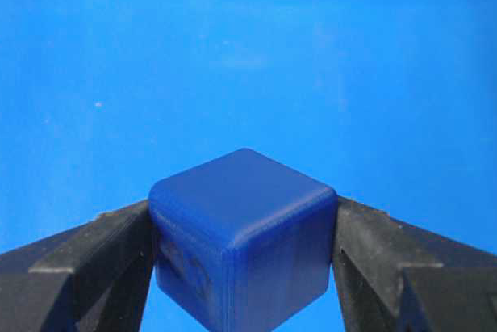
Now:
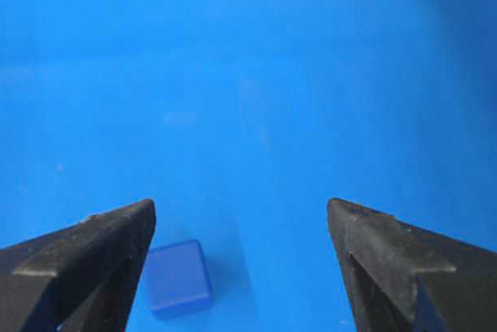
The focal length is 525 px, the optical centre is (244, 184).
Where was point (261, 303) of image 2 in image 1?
[326, 307]
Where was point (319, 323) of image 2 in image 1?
out of view
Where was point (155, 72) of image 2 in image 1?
[226, 10]
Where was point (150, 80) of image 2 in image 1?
[219, 20]
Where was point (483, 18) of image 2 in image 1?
out of view
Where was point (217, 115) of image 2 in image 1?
[295, 74]
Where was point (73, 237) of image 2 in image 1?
on the gripper
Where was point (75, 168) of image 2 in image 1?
[122, 118]
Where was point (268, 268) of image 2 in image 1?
hidden
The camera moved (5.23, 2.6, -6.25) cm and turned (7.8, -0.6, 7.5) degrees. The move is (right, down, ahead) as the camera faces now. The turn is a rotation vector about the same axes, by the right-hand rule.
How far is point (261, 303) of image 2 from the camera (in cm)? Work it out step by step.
Same point in image 1: (326, 307)
Lens distortion: small
Without the rotation = (326, 307) rotated by (-7.8, 0.6, -7.5) degrees = (356, 373)
Parallax in x = 356 - 261 = 95 px
Pixels from centre = 356 - 244 = 112 px
Depth = (focal length * move right - pixels from centre * move ahead) / parallax = (525 * 5.23 - 112 * (-6.25)) / 95 = (2745.75 - (-700)) / 95 = 3445.75 / 95 = 36.3 cm
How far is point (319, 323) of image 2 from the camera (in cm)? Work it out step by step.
Same point in image 1: out of view, so can't triangulate
Depth by eye: about 36.1 cm
